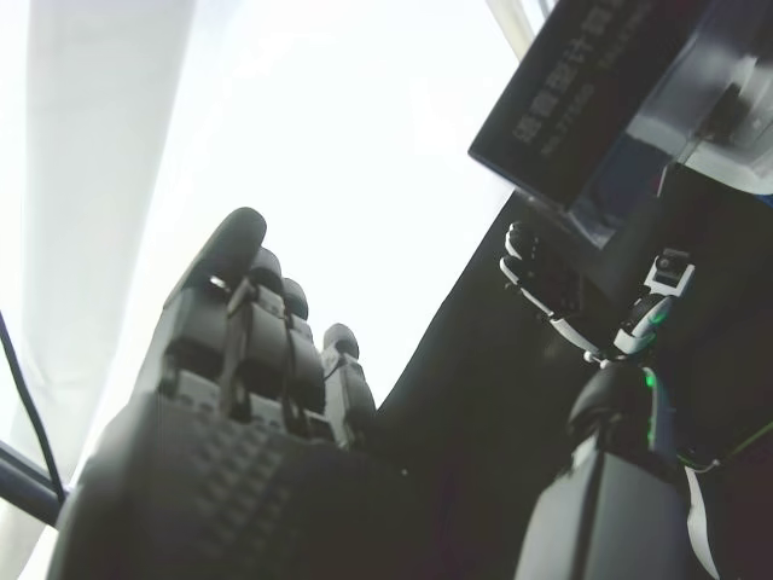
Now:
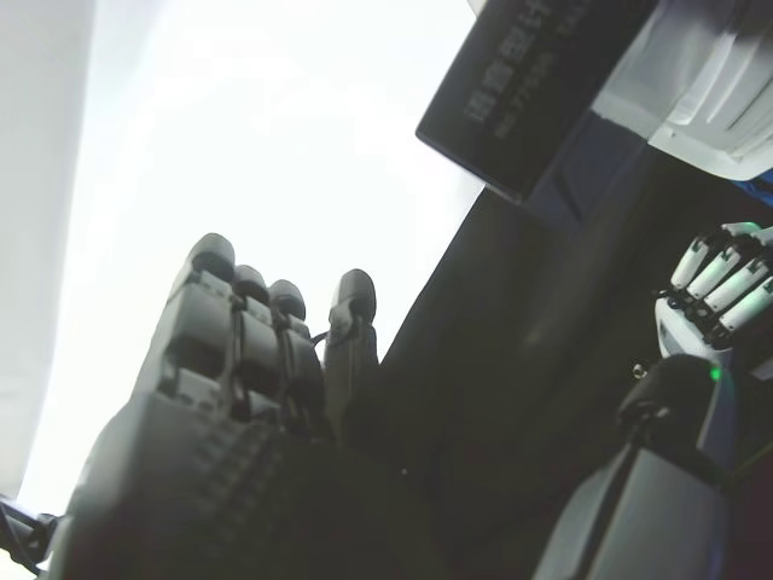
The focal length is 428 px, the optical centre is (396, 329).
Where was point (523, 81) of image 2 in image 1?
[567, 108]
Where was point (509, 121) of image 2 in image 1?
[553, 142]
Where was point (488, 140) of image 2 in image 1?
[534, 159]
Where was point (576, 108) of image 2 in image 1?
[614, 129]
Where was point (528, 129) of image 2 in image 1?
[570, 150]
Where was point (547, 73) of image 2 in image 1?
[588, 101]
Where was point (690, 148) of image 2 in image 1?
[713, 163]
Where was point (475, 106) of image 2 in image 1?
[523, 129]
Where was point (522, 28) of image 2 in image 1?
[566, 63]
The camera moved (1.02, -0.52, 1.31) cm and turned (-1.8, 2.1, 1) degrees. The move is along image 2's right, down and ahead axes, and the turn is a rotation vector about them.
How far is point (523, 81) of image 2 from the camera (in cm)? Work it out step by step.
In image 1: (567, 108)
Lens distortion: too large to triangulate
Depth by eye: about 8.9 cm
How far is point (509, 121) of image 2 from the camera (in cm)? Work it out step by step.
In image 1: (553, 142)
Lens distortion: small
With the camera's turn undone = (553, 142) rotated by (1.8, -2.1, -1) degrees = (534, 126)
Disparity in x = 534 - 509 = 25 px
Pixels from centre = 534 - 396 = 138 px
Depth = (focal length * move right - pixels from centre * move ahead) / disparity = (428 * 1.02 - 138 * 1.31) / 25 = (436.56 - 180.78) / 25 = 255.78 / 25 = 10.2 cm
